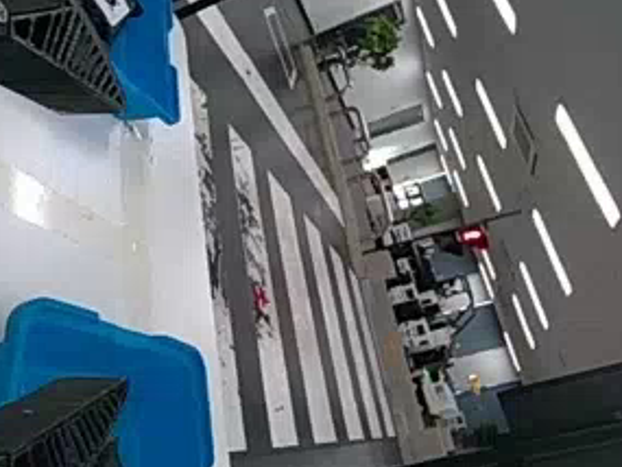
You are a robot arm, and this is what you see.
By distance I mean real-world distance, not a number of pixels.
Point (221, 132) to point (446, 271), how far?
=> 7549 millimeters.
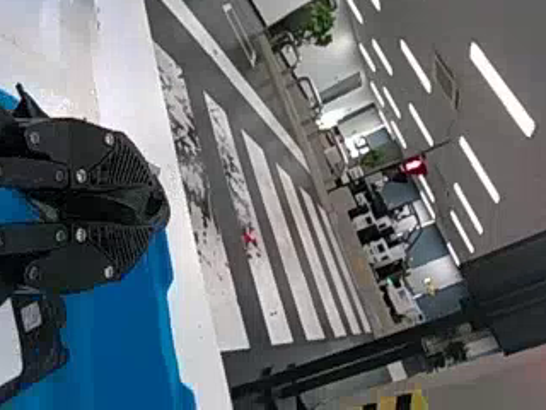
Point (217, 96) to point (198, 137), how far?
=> 1071 millimeters.
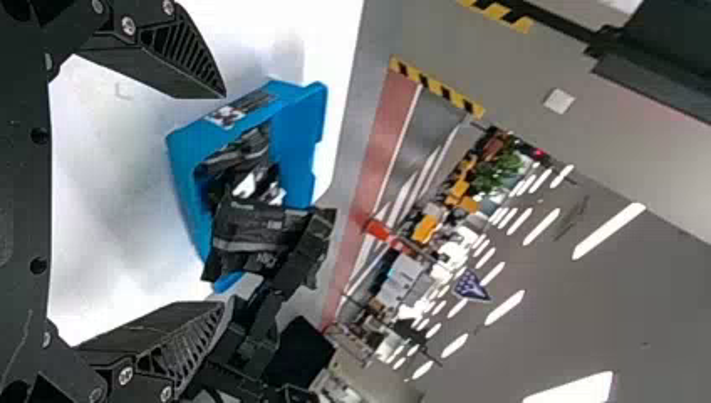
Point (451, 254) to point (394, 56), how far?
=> 7231 millimeters.
